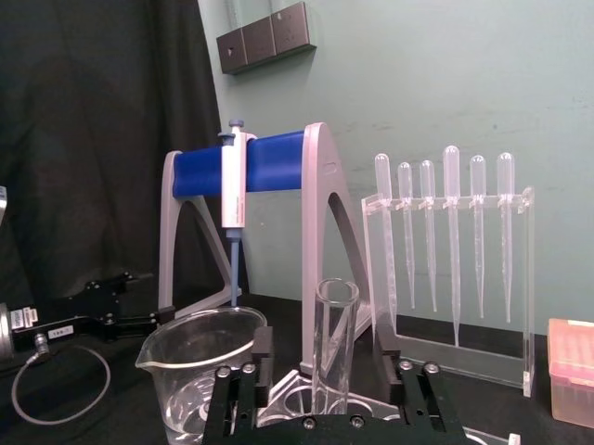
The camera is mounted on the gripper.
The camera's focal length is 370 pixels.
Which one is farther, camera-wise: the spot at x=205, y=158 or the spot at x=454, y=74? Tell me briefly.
It's the spot at x=454, y=74.
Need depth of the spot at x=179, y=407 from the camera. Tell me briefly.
The depth is 24.6 cm.
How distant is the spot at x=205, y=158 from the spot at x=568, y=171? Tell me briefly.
I'd say 59.0 cm.
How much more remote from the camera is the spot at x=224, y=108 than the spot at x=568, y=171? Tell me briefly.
Estimated 38.9 cm.
